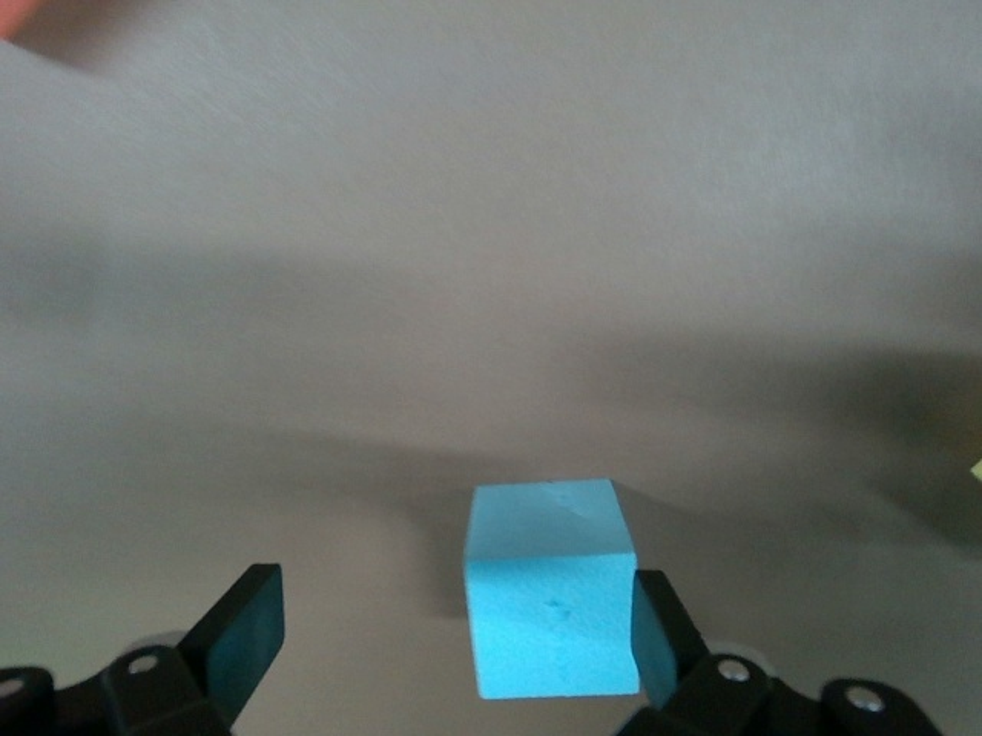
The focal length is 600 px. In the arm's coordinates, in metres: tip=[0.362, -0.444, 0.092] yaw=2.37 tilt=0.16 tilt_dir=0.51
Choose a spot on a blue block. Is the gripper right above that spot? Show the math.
Blue block: at (550, 560)
Spot straight below the gripper: (482, 464)
Gap right in the picture ≈ 0.027 m
Gap up in the picture ≈ -0.010 m
Picture right, in the arm's axes = (cos(yaw), sin(yaw)) = (cos(2.37), sin(2.37)) = (-0.717, 0.697)
Picture up, in the arm's axes = (-sin(yaw), cos(yaw)) = (-0.697, -0.717)
Move = gap right × picture right + gap up × picture up = 0.027 × (-0.717, 0.697) + (-0.010) × (-0.697, -0.717) = (-0.012, 0.026) m
New position = tip + move = (0.362, -0.444) + (-0.012, 0.026) = (0.350, -0.418) m
Length of the move = √((-0.012)² + 0.026²) = 0.029 m
Lined up (within 0.02 m)? 0.029 ≥ 0.02, so no
